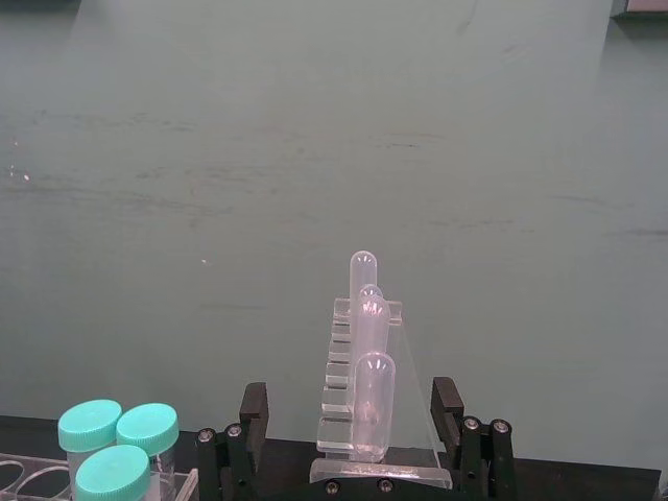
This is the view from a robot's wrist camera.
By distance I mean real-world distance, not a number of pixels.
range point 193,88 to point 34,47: 27.2 centimeters.
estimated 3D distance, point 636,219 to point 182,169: 75.1 centimeters.
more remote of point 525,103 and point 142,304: Point 142,304.
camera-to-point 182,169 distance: 70.1 centimeters.
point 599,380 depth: 75.5 centimeters.
